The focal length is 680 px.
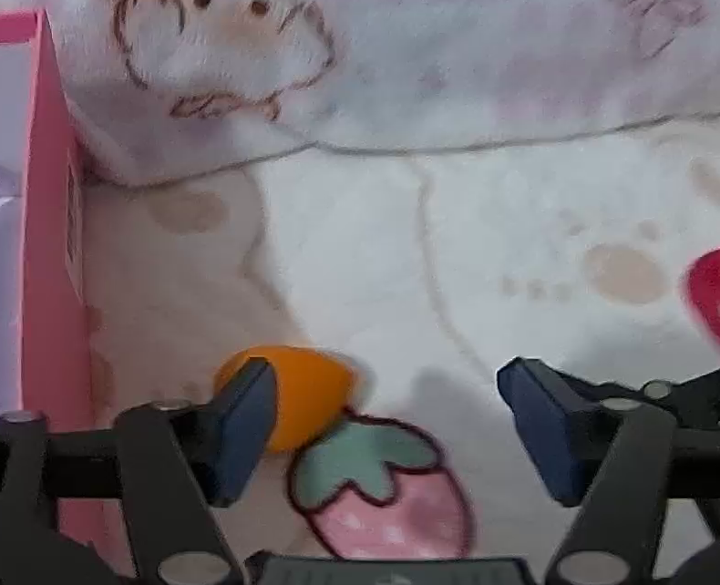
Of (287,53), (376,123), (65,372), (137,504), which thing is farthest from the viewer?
(376,123)

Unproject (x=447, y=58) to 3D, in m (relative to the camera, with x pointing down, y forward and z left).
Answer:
(-0.107, 0.299, -0.040)

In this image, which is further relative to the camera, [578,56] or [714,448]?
[578,56]

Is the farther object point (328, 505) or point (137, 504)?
point (328, 505)

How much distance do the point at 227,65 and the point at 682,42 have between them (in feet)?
0.78

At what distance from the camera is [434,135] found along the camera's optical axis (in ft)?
1.06

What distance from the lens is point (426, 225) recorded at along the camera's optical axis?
0.31 meters

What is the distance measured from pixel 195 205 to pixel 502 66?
0.16m

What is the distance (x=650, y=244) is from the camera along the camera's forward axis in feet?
1.09

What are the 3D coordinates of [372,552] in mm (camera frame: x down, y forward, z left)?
(98, 244, -4)

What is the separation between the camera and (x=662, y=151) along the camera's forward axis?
0.36 metres

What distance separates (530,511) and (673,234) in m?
0.17

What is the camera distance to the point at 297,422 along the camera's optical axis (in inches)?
9.45

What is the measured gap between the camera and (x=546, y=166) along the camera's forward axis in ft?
1.11

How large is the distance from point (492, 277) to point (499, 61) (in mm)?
102

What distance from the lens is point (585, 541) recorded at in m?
0.07

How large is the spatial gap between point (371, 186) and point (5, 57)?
173mm

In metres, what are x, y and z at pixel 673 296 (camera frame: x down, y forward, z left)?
(0.005, 0.319, -0.157)

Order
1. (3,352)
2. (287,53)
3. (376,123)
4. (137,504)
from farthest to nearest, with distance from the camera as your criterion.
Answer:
1. (376,123)
2. (287,53)
3. (3,352)
4. (137,504)

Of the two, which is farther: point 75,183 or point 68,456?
point 75,183

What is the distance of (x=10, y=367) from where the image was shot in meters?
0.24

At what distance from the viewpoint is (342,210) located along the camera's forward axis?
307 millimetres

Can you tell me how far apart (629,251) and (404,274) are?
121mm
